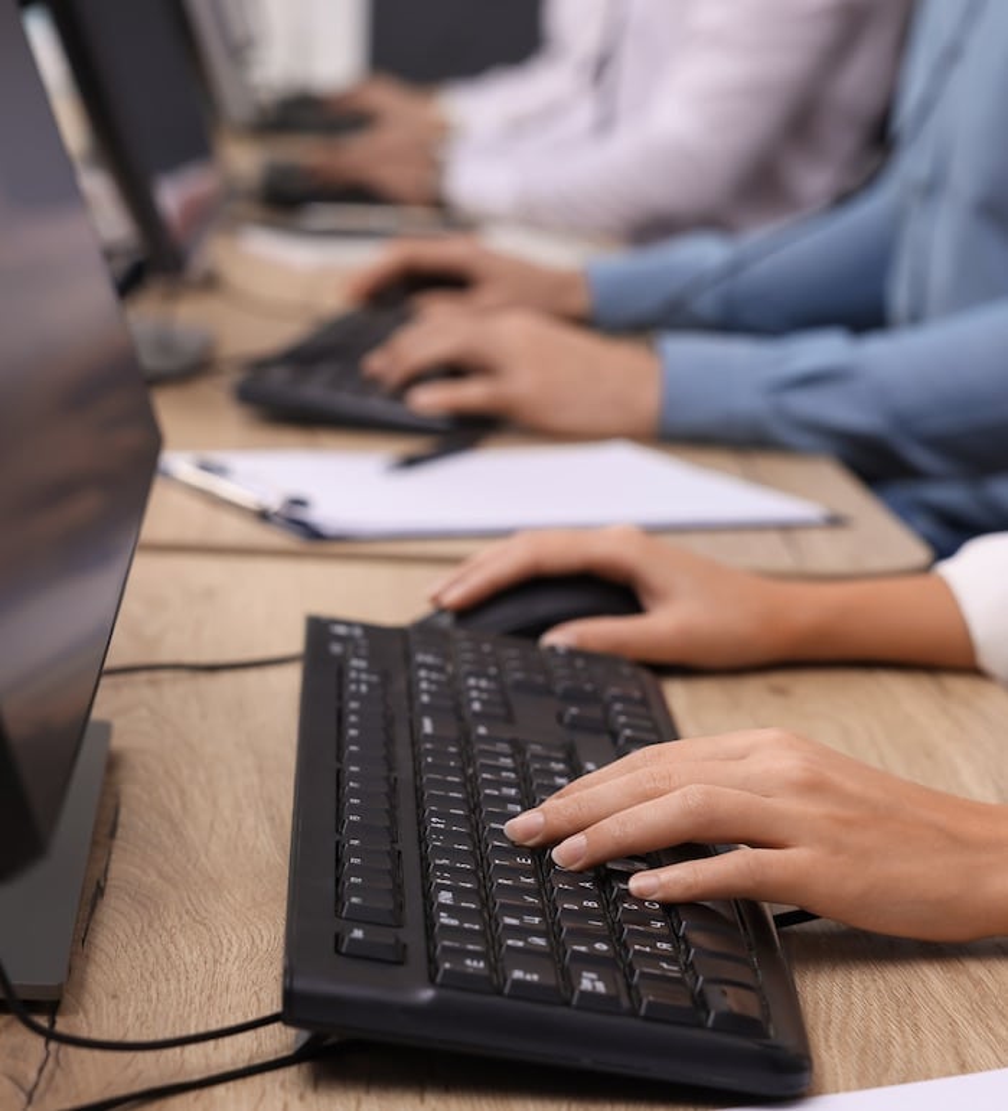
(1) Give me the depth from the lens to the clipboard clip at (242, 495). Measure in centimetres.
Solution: It's about 104.5 cm away.
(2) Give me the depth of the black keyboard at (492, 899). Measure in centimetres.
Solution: It's about 72.3 cm away.
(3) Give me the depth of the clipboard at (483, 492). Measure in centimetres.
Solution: It's about 108.4 cm away.
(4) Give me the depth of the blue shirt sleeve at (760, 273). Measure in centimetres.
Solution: It's about 153.1 cm away.
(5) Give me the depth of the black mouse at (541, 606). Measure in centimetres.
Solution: It's about 92.6 cm away.
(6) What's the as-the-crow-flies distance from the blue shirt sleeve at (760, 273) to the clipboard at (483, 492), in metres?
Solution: It's about 0.518 m.
